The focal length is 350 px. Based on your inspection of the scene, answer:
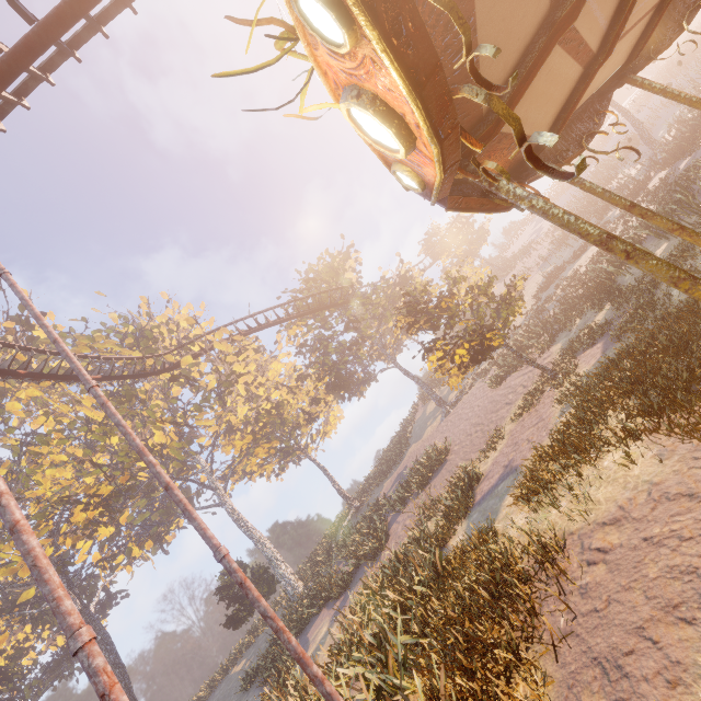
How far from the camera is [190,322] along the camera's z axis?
26.5 m

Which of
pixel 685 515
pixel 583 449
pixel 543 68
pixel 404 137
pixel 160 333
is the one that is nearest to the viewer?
pixel 404 137

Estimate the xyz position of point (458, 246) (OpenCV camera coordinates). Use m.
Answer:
(14.36, -13.78, 46.66)

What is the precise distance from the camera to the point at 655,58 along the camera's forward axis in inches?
167

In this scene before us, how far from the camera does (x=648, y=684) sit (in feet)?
11.2

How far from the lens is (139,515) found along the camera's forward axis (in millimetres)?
28125

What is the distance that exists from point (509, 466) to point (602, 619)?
315 inches

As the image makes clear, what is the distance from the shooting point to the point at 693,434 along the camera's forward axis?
5.63m

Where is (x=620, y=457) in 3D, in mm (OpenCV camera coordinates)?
(4700, 1859, 6102)

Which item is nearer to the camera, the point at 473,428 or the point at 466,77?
the point at 466,77

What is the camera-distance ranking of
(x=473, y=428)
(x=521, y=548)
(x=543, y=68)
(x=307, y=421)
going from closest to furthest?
1. (x=543, y=68)
2. (x=521, y=548)
3. (x=473, y=428)
4. (x=307, y=421)

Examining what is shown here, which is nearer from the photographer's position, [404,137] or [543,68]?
[404,137]

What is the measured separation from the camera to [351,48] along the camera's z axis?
126cm

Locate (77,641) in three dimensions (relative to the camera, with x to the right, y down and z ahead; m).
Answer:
(-2.56, 2.72, 3.28)

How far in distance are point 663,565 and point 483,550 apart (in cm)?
396

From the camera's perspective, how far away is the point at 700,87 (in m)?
24.3

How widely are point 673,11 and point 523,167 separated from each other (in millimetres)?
2959

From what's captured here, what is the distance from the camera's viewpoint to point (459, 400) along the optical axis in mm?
30391

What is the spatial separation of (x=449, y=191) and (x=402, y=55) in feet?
4.44

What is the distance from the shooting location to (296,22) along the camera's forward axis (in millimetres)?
1312

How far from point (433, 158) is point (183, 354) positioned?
4001 cm

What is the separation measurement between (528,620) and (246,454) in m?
34.0
